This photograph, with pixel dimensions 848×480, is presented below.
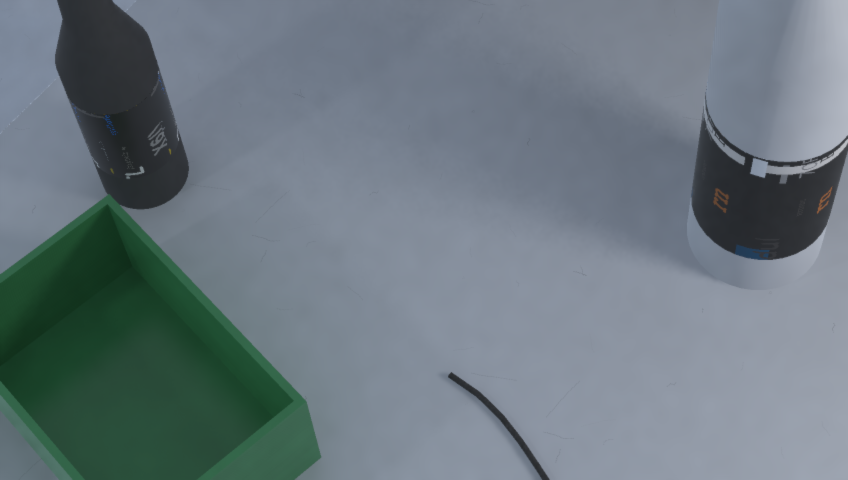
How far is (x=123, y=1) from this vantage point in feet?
7.26

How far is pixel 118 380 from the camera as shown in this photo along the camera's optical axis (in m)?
1.15

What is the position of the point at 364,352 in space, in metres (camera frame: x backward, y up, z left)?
(-1.157, -0.072, 0.038)

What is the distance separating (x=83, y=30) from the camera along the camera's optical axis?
1068 millimetres

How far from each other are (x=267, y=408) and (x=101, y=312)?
0.13 meters

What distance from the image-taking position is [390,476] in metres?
1.11

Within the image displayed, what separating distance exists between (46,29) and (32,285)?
3.701 feet

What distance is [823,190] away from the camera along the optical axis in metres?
1.07

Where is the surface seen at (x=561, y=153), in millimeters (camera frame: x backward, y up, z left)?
(-1223, 58, -93)

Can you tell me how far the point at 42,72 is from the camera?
2.17m

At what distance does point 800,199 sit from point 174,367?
0.41 meters

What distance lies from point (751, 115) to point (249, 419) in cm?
36.8

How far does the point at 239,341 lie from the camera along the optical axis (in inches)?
42.20

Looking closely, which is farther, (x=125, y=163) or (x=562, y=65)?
(x=562, y=65)

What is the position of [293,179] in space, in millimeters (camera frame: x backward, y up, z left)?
(-1225, 41, 88)

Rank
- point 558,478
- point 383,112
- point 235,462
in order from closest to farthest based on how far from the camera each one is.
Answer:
point 235,462 → point 558,478 → point 383,112

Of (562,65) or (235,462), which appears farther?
(562,65)

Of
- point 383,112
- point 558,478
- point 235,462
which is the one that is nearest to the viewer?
point 235,462

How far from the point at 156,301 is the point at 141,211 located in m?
0.07

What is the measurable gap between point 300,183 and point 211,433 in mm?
190

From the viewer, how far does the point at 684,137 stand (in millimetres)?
1224

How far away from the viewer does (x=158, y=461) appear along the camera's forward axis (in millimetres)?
1124
